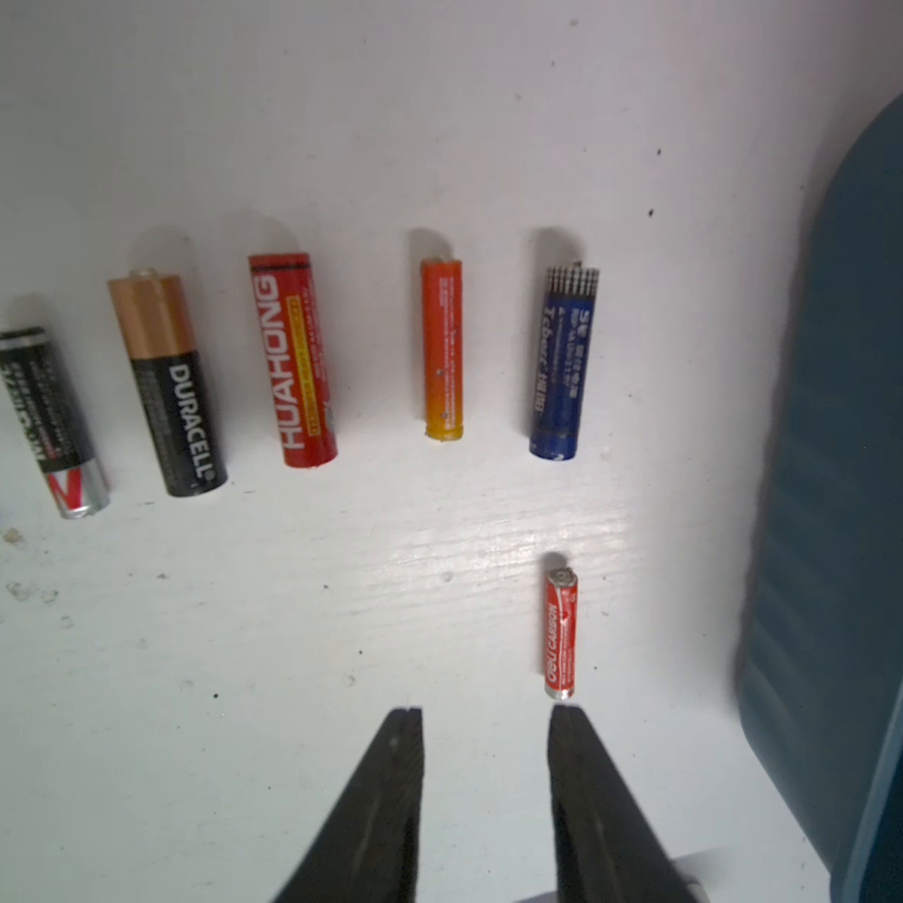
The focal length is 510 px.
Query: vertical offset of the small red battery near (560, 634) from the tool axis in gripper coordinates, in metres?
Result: 0.035 metres down
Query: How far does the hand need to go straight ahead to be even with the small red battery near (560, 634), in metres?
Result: 0.056 metres
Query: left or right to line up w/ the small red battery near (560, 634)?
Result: Right
